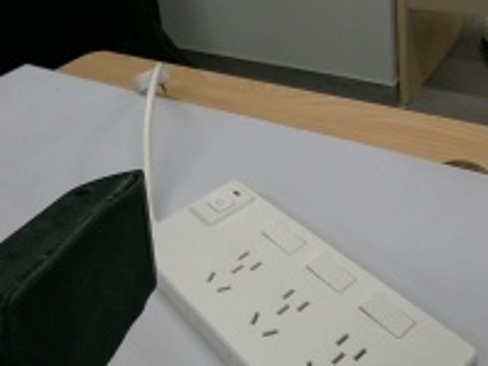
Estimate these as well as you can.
Q1. please estimate depth for the point at x=258, y=13
A1. 171.6 cm.

Q2. what's the real distance the strip at x=302, y=325 to the point at x=280, y=308
A2. 1.8 cm.

Q3. So how far away from us is the strip at x=302, y=325 in this picture?
A3. 28.5 cm.

